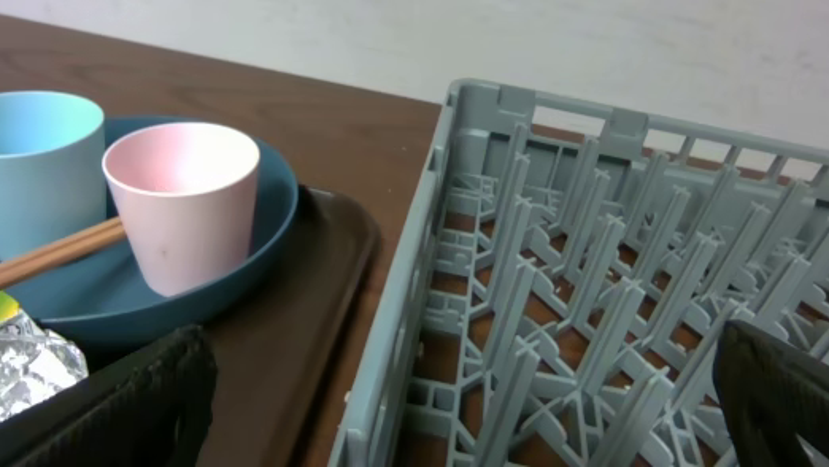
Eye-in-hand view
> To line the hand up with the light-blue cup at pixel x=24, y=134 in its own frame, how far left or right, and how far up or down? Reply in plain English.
Aligning the claw with the light-blue cup at pixel x=24, y=134 in the gripper's frame takes 0.249 m left and 0.028 m down.
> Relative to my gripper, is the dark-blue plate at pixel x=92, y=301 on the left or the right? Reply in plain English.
Left, judging by the image.
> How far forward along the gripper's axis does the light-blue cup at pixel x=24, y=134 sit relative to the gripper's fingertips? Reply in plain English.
Estimated 0.206 m.
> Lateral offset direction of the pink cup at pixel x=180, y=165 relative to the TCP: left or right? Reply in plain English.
Left for the pink cup at pixel x=180, y=165.
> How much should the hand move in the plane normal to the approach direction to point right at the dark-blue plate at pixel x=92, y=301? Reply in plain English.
Move the gripper 0.201 m left and 0.108 m down.
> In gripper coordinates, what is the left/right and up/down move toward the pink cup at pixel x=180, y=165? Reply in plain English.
The in-plane displacement from the gripper axis to the pink cup at pixel x=180, y=165 amounts to 0.162 m left and 0.047 m down.
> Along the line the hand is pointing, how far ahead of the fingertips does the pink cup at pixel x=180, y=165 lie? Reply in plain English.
Roughly 0.205 m ahead of the tips.
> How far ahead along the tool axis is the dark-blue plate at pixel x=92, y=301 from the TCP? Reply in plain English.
Still 0.156 m.
